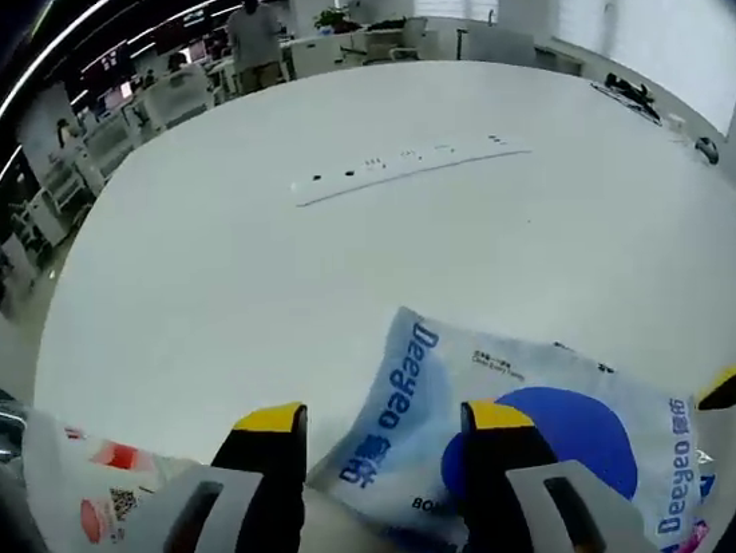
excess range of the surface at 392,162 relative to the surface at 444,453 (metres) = 0.17
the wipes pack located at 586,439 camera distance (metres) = 0.09
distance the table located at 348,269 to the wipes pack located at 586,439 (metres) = 0.18
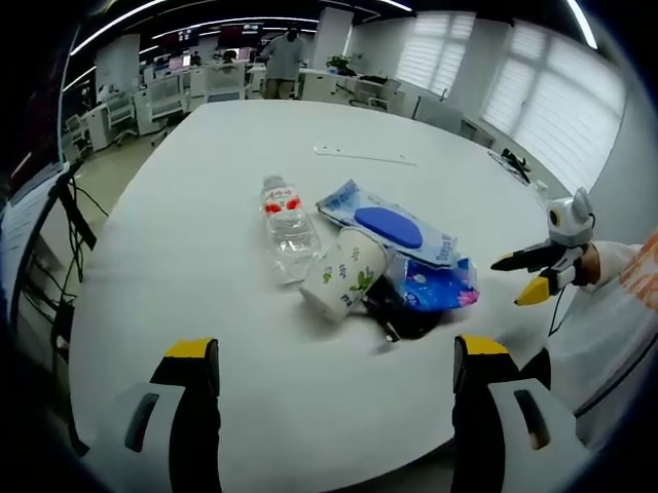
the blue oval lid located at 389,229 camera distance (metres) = 0.31
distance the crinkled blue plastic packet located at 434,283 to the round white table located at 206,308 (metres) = 0.28
